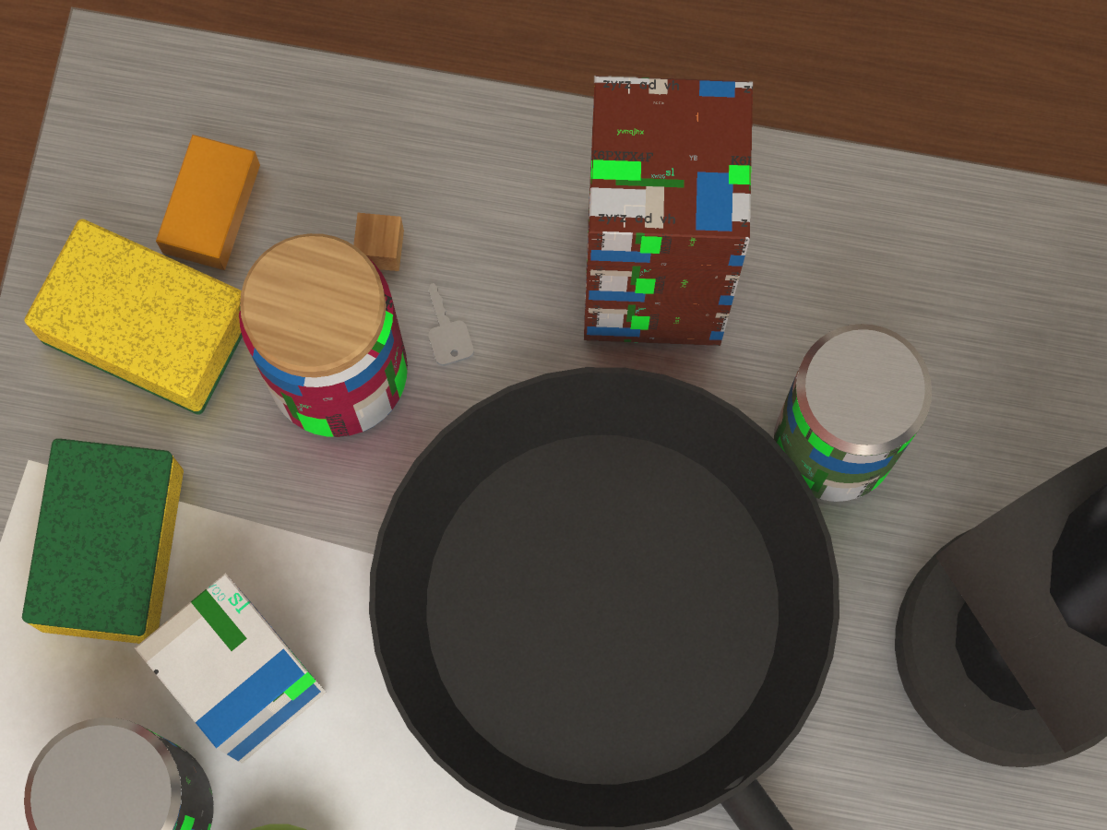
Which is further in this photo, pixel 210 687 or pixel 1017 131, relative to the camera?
pixel 1017 131

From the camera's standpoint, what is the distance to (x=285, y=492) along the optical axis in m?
1.177

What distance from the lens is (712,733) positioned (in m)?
1.142

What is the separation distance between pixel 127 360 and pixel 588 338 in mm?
246

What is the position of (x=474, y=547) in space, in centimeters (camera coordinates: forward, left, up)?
(116.5, 4.2, -7.0)

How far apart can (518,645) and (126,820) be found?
231mm

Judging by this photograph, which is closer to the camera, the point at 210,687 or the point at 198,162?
the point at 210,687

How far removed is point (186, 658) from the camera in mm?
1063

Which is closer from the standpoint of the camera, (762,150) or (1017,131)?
(762,150)

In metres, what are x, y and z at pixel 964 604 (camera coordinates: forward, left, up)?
(1.121, -0.210, -0.097)

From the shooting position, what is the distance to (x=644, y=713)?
1144 millimetres

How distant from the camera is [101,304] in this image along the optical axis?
3.803 ft

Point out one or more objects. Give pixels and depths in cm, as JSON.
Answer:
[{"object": "key", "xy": [448, 335], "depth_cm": 119.4}, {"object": "jar", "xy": [324, 334], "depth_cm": 105.8}]

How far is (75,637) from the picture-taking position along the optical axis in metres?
1.158

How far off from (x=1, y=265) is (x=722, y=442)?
3.754 feet

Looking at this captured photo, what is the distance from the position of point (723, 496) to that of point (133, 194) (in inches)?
14.43

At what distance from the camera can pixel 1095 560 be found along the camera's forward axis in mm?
917

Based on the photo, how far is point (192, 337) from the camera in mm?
1155
